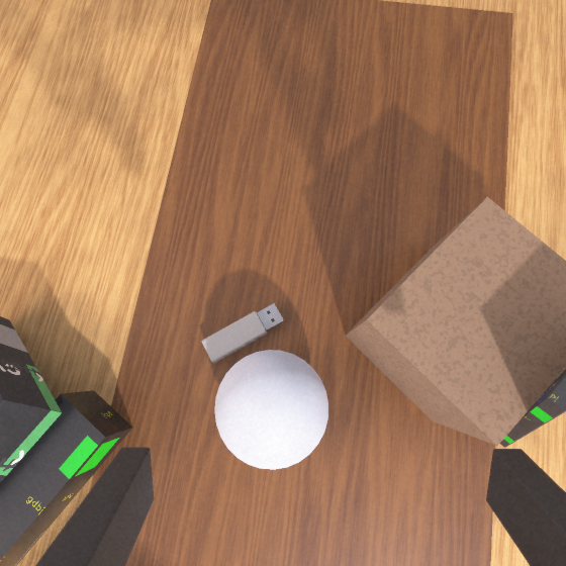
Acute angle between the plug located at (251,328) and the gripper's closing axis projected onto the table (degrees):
29
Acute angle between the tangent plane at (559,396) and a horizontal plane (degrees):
22
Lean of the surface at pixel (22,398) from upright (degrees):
1
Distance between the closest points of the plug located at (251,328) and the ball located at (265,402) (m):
0.013
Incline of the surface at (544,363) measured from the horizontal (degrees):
0
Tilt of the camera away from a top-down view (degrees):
13
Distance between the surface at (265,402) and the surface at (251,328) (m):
0.061
